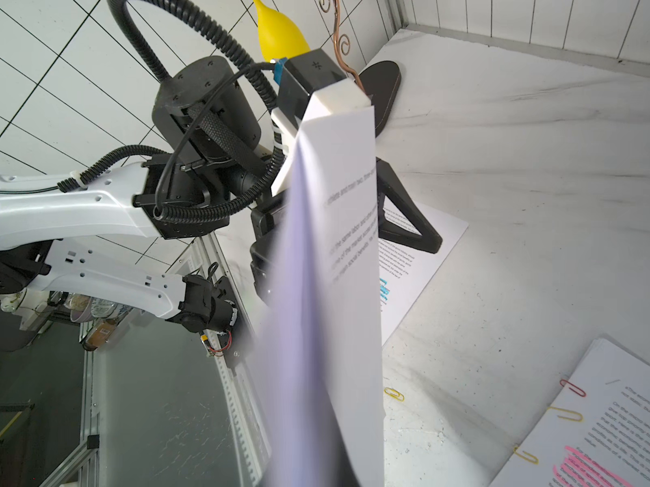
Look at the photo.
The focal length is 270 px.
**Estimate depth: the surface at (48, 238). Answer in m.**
roughly 0.273m

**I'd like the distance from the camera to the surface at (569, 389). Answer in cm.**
roughly 31.9cm

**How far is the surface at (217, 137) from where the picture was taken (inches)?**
roughly 8.1in

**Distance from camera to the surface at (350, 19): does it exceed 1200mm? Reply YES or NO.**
NO

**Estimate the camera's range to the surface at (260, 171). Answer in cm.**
roughly 23.9cm

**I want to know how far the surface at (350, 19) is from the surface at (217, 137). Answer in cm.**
roughly 65.9cm

